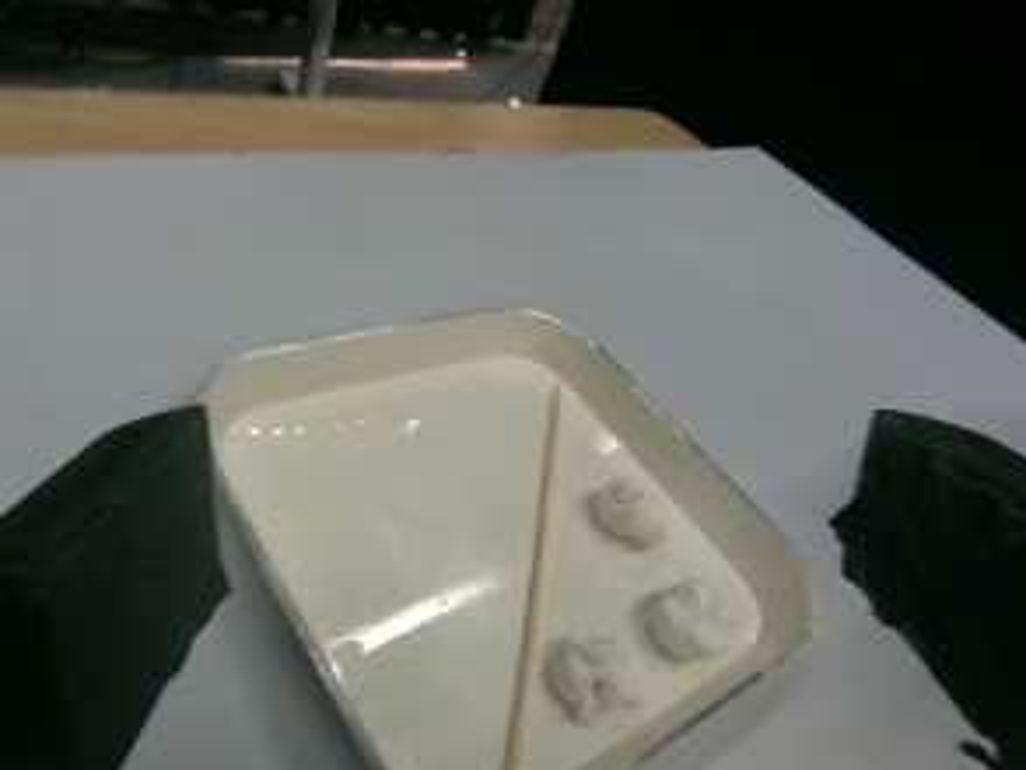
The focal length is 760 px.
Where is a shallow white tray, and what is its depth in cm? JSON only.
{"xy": [376, 428], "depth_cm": 24.1}
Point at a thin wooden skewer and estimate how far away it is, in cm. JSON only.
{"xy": [551, 425], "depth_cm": 26.5}
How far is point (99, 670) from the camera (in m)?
0.067
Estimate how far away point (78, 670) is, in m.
0.064
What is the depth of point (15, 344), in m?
0.224
